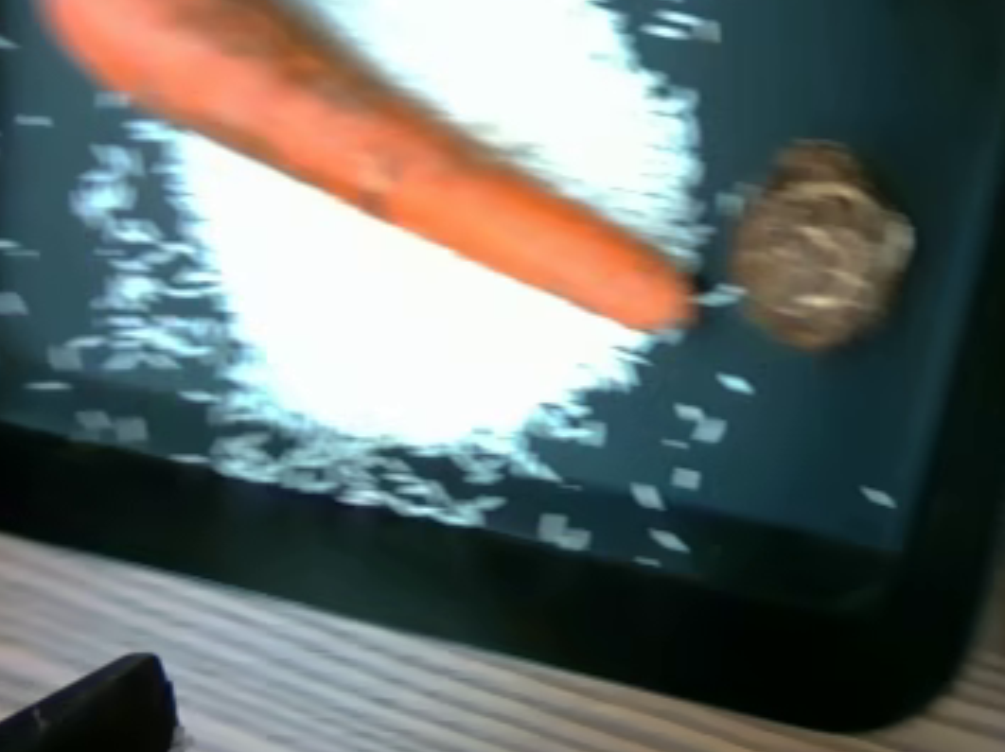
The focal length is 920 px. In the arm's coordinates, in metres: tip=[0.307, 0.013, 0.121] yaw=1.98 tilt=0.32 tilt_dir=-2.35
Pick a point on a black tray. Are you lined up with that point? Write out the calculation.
Black tray: pixel (969, 61)
Spot straight below the gripper: (693, 434)
Gap right in the picture ≈ 0.058 m
Gap up in the picture ≈ 0.085 m
Picture right, in the arm's axes = (cos(yaw), sin(yaw)) = (cos(1.98), sin(1.98)) = (-0.398, 0.917)
Picture up, in the arm's axes = (-sin(yaw), cos(yaw)) = (-0.917, -0.398)
Move = gap right × picture right + gap up × picture up = 0.058 × (-0.398, 0.917) + 0.085 × (-0.917, -0.398) = (-0.101, 0.019) m
New position = tip + move = (0.307, 0.013) + (-0.101, 0.019) = (0.206, 0.032) m
Distance to move = √((-0.101)² + 0.019²) = 0.103 m
Lined up (within 0.02 m)? 0.103 ≥ 0.02, so no
